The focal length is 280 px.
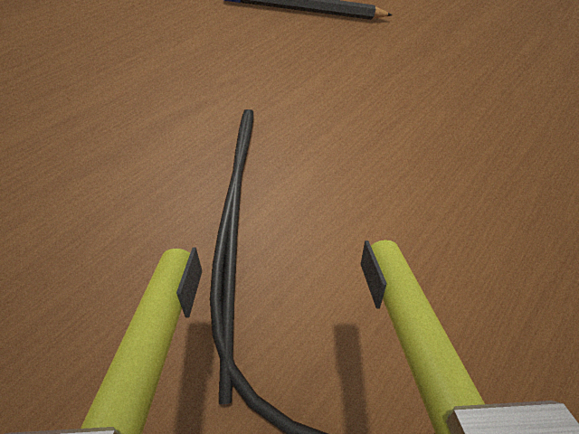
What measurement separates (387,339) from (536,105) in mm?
251

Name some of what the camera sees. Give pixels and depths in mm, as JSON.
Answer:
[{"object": "pencil", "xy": [325, 7], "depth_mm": 241}]

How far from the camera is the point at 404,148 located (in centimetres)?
20.8

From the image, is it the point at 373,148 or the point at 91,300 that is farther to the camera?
the point at 373,148

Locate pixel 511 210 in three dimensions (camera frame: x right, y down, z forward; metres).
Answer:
(0.160, -0.005, 0.202)

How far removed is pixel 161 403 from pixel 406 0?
1.231ft

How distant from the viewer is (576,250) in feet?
0.650

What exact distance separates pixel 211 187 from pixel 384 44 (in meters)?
0.201

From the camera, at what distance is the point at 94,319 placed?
0.138 metres

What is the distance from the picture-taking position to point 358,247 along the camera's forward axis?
0.569ft

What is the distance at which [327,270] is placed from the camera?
0.542 feet

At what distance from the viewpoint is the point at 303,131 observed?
19.9 centimetres

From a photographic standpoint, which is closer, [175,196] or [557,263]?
[175,196]

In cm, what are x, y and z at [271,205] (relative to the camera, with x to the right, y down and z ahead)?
(-1.1, -0.7, 17.5)

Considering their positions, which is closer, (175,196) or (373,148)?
(175,196)

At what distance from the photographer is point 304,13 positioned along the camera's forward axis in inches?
9.65

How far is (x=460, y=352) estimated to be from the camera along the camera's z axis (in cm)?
16.0

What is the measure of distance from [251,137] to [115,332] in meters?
0.136
